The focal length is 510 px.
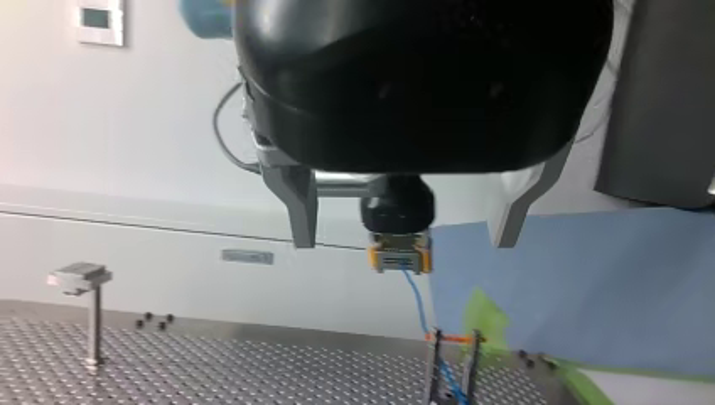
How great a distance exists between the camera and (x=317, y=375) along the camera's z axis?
599mm

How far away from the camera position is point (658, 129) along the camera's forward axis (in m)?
1.217

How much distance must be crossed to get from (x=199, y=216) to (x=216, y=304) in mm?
231

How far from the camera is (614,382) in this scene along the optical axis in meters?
0.687

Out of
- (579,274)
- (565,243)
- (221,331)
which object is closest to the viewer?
(221,331)

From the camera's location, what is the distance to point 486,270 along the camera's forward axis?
3.529 feet

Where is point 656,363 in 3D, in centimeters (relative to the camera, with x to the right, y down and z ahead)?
(48.3, 23.9, 84.7)

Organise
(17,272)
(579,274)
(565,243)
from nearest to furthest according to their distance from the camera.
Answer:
(579,274)
(565,243)
(17,272)

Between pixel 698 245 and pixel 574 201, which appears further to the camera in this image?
pixel 574 201

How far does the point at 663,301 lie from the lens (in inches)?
37.53

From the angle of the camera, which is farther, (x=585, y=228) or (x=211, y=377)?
(x=585, y=228)

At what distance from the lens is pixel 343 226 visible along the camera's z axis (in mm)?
1325

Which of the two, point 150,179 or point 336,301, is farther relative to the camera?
point 150,179

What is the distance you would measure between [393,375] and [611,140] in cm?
99.7

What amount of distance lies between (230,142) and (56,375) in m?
0.947

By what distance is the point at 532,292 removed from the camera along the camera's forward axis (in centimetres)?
100.9

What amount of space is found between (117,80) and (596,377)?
131.7cm

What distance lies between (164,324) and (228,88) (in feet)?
2.781

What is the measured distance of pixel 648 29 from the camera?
1.231 metres

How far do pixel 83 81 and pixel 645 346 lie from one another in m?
1.441

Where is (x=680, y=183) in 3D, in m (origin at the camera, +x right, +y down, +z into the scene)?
(0.725, -0.081, 1.176)

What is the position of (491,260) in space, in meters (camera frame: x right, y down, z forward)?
(0.274, 0.090, 1.098)

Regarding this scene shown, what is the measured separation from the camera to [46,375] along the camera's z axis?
1.746 ft
